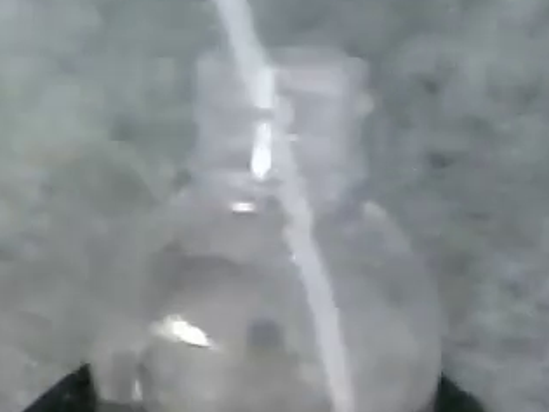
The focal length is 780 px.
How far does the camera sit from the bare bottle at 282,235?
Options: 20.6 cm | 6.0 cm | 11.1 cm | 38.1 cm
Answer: 11.1 cm
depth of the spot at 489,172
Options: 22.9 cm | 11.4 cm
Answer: 11.4 cm
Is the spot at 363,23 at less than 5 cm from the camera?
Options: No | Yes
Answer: No
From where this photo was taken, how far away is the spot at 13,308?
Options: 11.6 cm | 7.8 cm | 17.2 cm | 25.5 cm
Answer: 11.6 cm
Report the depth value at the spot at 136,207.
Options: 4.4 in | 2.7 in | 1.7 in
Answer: 4.4 in
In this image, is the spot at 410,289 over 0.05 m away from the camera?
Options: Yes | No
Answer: Yes
